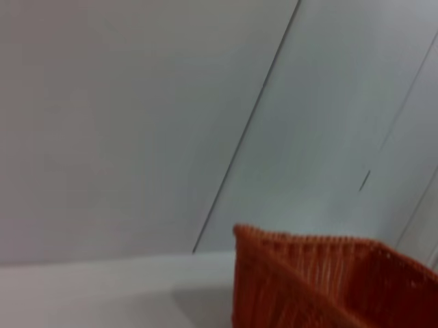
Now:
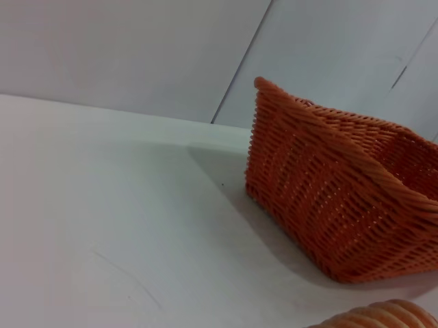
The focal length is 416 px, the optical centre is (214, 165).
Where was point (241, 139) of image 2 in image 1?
[225, 265]
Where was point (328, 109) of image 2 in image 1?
[304, 238]
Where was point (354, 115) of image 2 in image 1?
[329, 238]
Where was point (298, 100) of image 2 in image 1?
[275, 235]
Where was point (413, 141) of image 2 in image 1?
[388, 254]
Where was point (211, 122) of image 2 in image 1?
[194, 250]
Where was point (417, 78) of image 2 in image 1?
[382, 177]
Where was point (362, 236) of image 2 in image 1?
out of view
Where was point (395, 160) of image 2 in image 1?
[374, 275]
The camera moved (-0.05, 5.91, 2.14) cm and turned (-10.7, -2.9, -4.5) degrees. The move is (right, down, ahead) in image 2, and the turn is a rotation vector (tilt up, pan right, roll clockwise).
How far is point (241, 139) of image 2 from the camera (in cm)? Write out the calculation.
In image 1: (225, 265)
Lens distortion: small
With the camera's turn undone = (225, 265) rotated by (10.7, 2.9, 4.5) degrees = (241, 187)
Parallax in y = 187 - 139 = 48 px
Pixels from centre = 187 - 165 = 22 px
Depth = (focal length · move down - pixels from centre · move ahead) / parallax = (416 · 5.91 - 22 · 2.14) / 48 = (2458.56 - 47.08) / 48 = 2411.48 / 48 = 50.2 cm
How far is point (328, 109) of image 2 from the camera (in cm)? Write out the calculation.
In image 1: (304, 238)
Lens distortion: small
With the camera's turn undone = (304, 238) rotated by (10.7, 2.9, 4.5) degrees = (322, 168)
Parallax in y = 168 - 109 = 59 px
Pixels from centre = 168 - 165 = 3 px
Depth = (focal length · move down - pixels from centre · move ahead) / parallax = (416 · 5.91 - 3 · 2.14) / 59 = (2458.56 - 6.42) / 59 = 2452.14 / 59 = 41.6 cm
